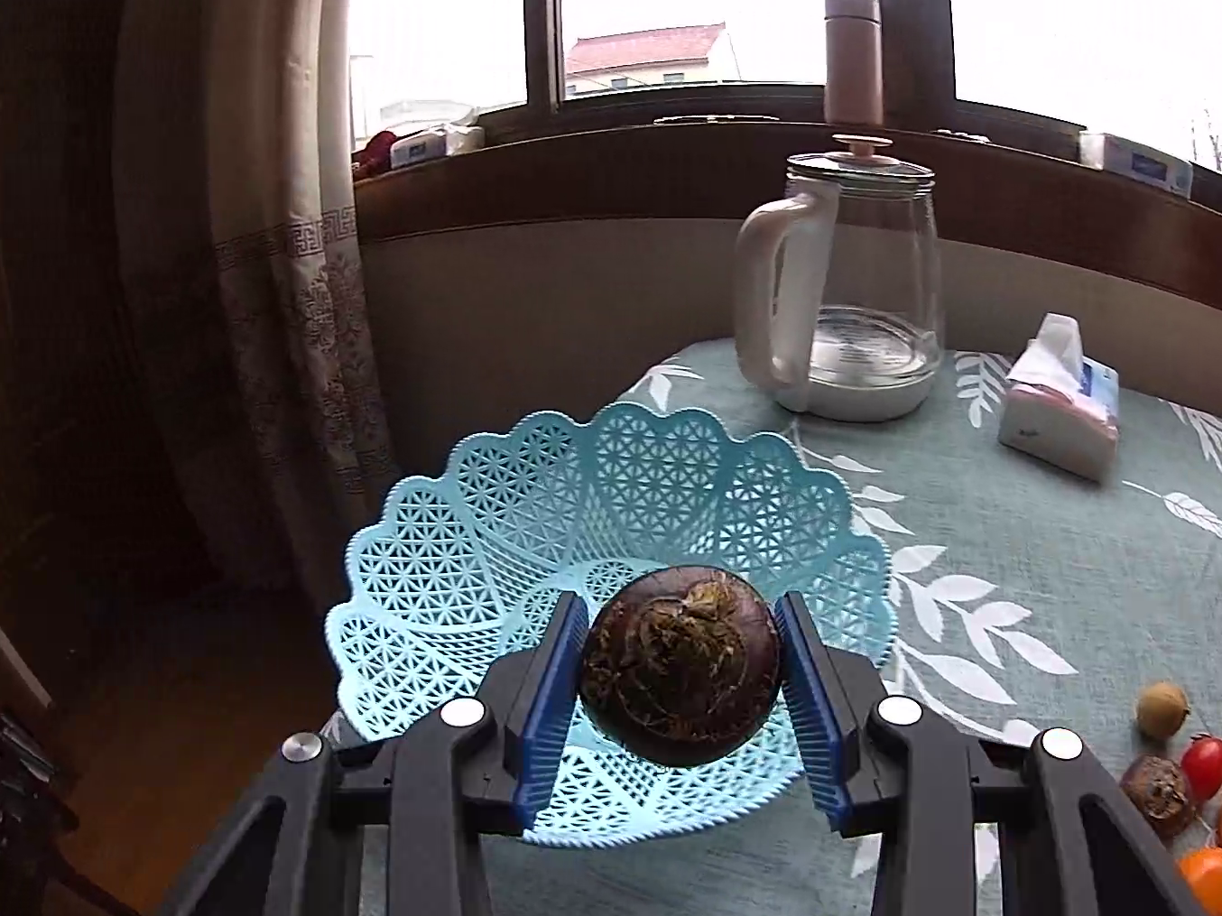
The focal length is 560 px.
the dark purple passion fruit at x=680, y=663 broader than 6 cm
a: No
b: Yes

a

What is the depth value of the dark purple passion fruit at x=680, y=663?
a: 10 cm
b: 6 cm
c: 16 cm
d: 28 cm

a

Say how far the light blue lattice basket at x=467, y=564 is from the dark purple passion fruit at x=680, y=663.
a: 19 cm
b: 34 cm

a

Which has the lower depth value, the tissue pack at x=1058, y=402 or the light blue lattice basket at x=467, y=564?
a: the light blue lattice basket
b: the tissue pack

a

